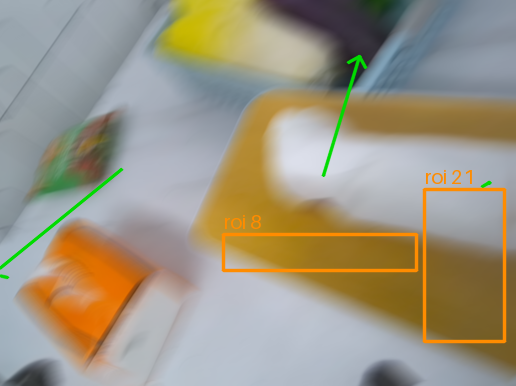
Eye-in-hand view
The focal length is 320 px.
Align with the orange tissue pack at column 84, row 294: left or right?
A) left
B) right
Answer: A
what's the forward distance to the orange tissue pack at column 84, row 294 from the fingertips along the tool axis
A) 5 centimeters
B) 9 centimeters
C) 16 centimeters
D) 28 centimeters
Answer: C
